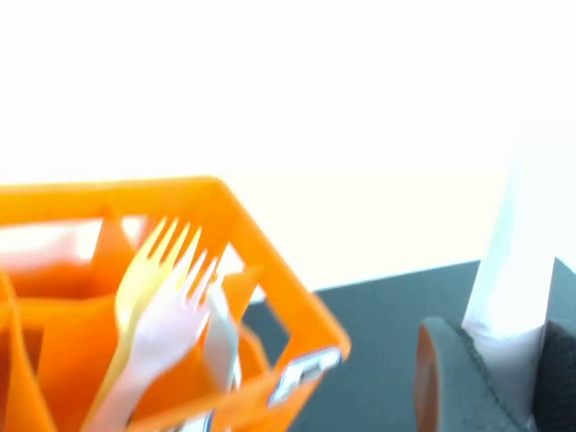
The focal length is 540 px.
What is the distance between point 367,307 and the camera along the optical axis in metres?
0.583

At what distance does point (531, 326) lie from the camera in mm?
119

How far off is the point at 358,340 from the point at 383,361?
30 millimetres

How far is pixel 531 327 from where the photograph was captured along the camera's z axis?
11.9 centimetres

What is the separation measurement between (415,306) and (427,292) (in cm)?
4.4

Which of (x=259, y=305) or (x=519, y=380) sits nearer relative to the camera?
(x=519, y=380)

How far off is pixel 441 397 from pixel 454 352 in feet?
0.050

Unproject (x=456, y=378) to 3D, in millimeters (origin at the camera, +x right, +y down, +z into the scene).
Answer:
(27, 24, 86)

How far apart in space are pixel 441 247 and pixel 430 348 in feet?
1.905

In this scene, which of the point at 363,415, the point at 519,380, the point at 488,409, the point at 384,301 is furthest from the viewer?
the point at 384,301

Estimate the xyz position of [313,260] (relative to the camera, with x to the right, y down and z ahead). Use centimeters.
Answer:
(2.9, 3.8, 55.0)

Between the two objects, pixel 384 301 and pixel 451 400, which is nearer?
pixel 451 400

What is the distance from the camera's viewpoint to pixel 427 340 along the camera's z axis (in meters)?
0.103

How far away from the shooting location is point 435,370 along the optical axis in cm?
9.0

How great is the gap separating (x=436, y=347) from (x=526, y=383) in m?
0.031

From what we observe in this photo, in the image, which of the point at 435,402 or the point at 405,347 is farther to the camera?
the point at 405,347

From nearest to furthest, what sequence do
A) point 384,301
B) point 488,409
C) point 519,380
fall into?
point 488,409, point 519,380, point 384,301

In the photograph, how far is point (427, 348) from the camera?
0.333 feet

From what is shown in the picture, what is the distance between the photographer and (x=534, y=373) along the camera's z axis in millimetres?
112

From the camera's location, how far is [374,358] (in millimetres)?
522

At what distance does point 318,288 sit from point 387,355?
99 millimetres

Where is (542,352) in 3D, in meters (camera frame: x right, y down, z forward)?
(0.051, 0.026, 0.109)

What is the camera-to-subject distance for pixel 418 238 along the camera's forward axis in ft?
2.044
